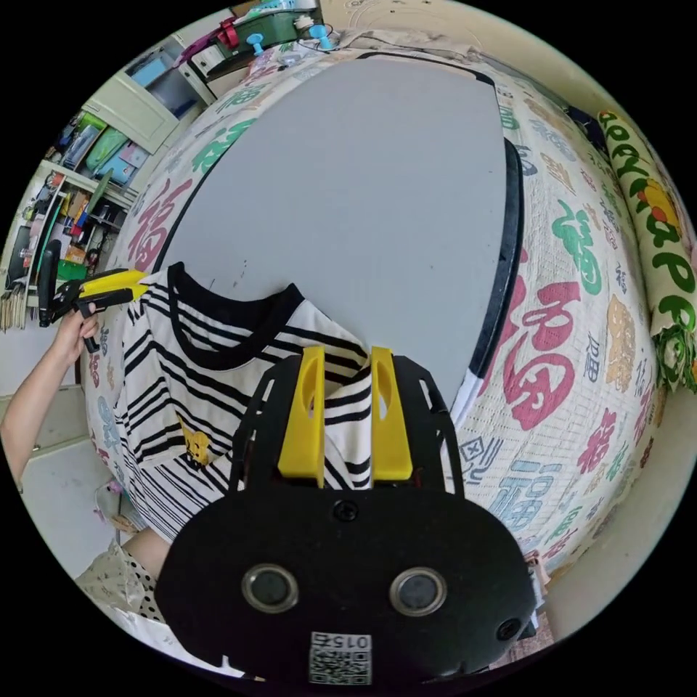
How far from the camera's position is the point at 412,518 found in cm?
4.4

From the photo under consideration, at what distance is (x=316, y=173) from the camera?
155 mm

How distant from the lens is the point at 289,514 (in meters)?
0.04

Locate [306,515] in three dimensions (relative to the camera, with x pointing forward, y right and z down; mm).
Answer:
(45, -12, 42)

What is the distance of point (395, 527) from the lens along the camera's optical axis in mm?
42

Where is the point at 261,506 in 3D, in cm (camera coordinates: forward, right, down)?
(4.5, -2.5, 4.2)

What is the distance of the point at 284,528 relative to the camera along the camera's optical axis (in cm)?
4.1

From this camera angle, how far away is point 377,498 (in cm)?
4.9

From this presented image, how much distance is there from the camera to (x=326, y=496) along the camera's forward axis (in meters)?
0.05

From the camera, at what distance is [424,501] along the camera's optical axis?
0.05 m

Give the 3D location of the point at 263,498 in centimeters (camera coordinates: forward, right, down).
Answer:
(4.7, -2.5, 4.0)

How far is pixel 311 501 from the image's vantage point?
0.05 meters
